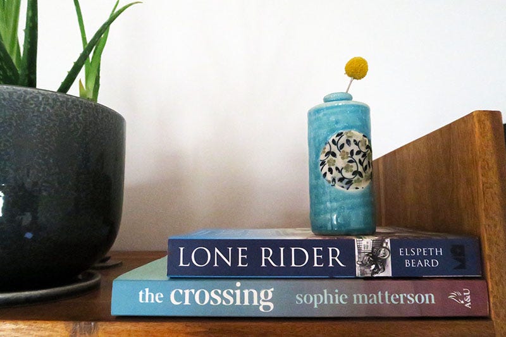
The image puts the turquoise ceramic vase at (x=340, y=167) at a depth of 338 mm.
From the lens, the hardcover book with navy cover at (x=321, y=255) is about 293 mm away.
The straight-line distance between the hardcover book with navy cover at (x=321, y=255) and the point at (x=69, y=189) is 168 mm.
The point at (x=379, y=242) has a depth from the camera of 293 mm.
